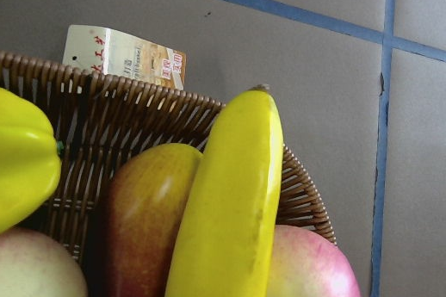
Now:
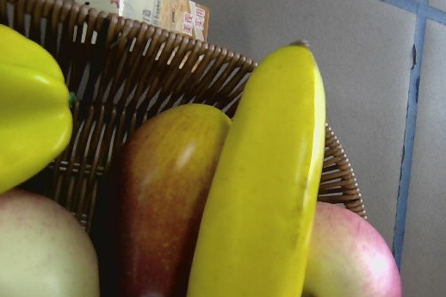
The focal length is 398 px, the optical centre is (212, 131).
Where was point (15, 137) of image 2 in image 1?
[11, 185]
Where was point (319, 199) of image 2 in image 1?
[290, 223]
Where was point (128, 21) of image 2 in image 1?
[108, 76]
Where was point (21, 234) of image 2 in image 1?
[16, 268]
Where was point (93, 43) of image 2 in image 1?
[78, 96]
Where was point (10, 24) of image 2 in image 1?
[6, 85]
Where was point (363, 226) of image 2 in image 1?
[324, 248]
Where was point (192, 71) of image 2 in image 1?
[168, 114]
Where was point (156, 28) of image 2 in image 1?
[132, 81]
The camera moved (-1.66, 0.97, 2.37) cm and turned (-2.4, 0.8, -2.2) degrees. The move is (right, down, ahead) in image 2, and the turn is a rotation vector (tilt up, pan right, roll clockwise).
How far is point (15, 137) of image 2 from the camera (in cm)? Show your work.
In image 1: (11, 185)
Lens distortion: small
Without the rotation = (11, 185) rotated by (2.4, -0.8, 2.2) degrees = (3, 161)
Disparity in y = 161 - 137 = 24 px
Pixels from centre = 161 - 131 = 30 px
Depth = (focal length × move down - pixels from centre × move ahead) / disparity = (398 × 0.97 - 30 × 2.37) / 24 = (386.06 - 71.1) / 24 = 314.96 / 24 = 13.1 cm
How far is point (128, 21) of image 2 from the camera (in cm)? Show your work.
In image 1: (108, 76)
Lens distortion: small
Without the rotation = (108, 76) rotated by (2.4, -0.8, 2.2) degrees = (104, 55)
Disparity in y = 55 - 21 = 34 px
Pixels from centre = 55 - 131 = -76 px
Depth = (focal length × move down - pixels from centre × move ahead) / disparity = (398 × 0.97 - (-76) × 2.37) / 34 = (386.06 - (-180.12)) / 34 = 566.18 / 34 = 16.7 cm
